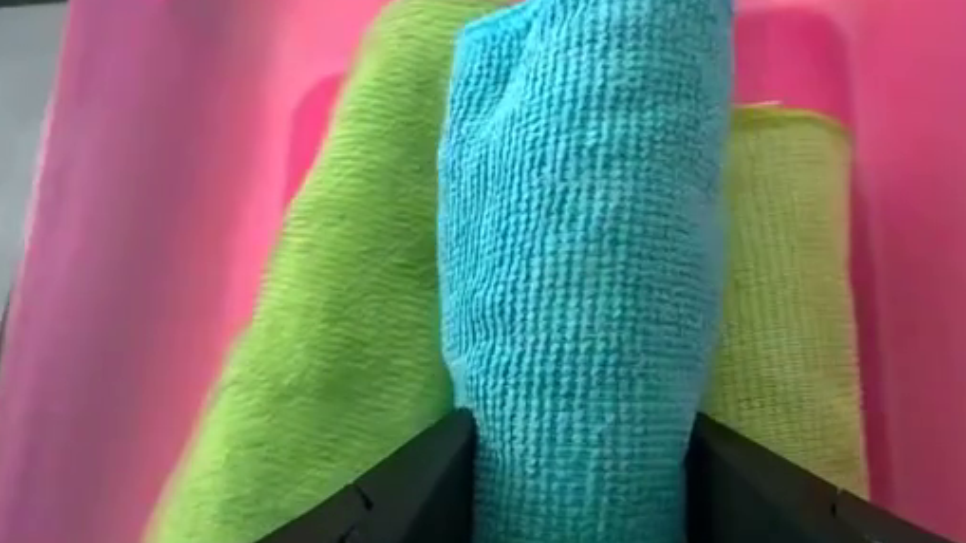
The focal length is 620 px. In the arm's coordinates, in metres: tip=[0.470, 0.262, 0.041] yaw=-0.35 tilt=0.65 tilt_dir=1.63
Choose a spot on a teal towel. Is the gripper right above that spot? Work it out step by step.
Teal towel: pixel (581, 312)
Where the gripper would land: (587, 441)
Gap right in the image ≈ 0.004 m
Gap up in the image ≈ 0.018 m
Image right, in the arm's axes = (cos(yaw), sin(yaw)) = (cos(-0.35), sin(-0.35)) = (0.939, -0.343)
Image up, in the arm's axes = (-sin(yaw), cos(yaw)) = (0.343, 0.939)
Move = gap right × image right + gap up × image up = 0.004 × (0.939, -0.343) + 0.018 × (0.343, 0.939) = (0.010, 0.016) m
Target = tip + move = (0.470, 0.262) + (0.010, 0.016) = (0.480, 0.278) m
Distance to move = √(0.010² + 0.016²) = 0.019 m
Lined up (within 0.02 m)? 0.019 < 0.02, so yes
